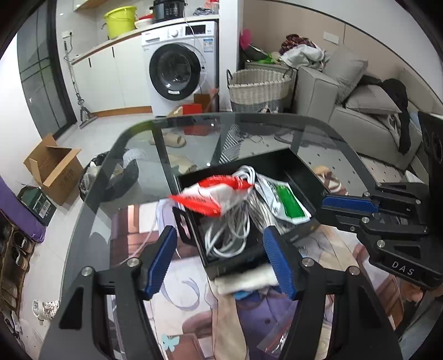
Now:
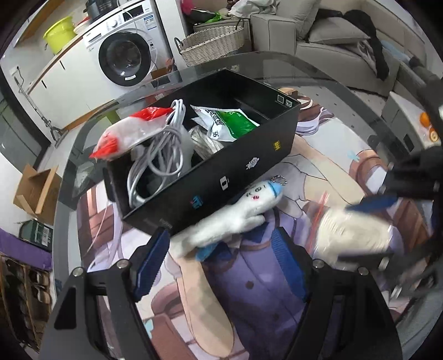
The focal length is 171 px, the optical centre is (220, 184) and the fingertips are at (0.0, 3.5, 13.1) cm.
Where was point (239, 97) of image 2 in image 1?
[289, 172]
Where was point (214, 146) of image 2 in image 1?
[267, 215]
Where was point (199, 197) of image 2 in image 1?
[255, 256]
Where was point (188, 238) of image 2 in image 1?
[235, 282]
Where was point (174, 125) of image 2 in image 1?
[248, 195]
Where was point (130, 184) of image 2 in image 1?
[210, 238]
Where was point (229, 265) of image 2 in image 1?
[256, 305]
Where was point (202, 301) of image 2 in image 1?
[229, 328]
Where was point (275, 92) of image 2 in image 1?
[323, 186]
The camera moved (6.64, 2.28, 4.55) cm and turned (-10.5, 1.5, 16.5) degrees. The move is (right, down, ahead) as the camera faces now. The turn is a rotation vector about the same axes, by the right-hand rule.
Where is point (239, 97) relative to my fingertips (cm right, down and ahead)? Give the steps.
Same point in image 1: (289, 172)
Lens distortion: too large to triangulate
Estimated depth ≈ 20.3 cm
Right of the camera ≈ 2.6 cm
Down from the camera ≈ -11.4 cm
From the fingertips = (right, down, depth) - fingertips = (2.6, -11.4, 20.3) - (0.0, 3.5, 13.1) = (2.6, -14.9, 7.2) cm
Is that point where the fingertips would close? no
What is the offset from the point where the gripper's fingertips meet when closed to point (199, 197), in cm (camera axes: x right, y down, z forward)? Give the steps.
Same point in image 1: (255, 256)
Lens distortion: too large to triangulate
Estimated depth ≈ 13.6 cm
Right of the camera = (x - centre x) × depth / focal length = (199 - 220) × 13.6 / 171 = -1.7 cm
Down from the camera = (y - centre y) × depth / focal length = (197 - 184) × 13.6 / 171 = 1.0 cm
From the fingertips = (right, down, depth) - fingertips = (-1.7, 1.0, 13.6) - (0.0, 3.5, 13.1) = (-1.7, -2.5, 0.5) cm
Is that point where the fingertips would close? no
